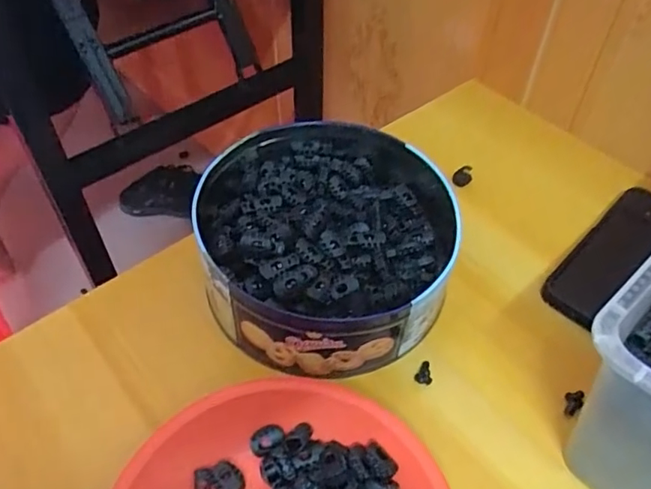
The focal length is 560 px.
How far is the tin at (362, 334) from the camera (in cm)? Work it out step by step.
Opposite edges: (194, 236), (461, 236)
True size ≈ 20.4 cm
Size in the image = 461 - 194 = 267 px
Depth = focal length * true size / size in the image = 560 * 20.4 / 267 = 42.8 cm
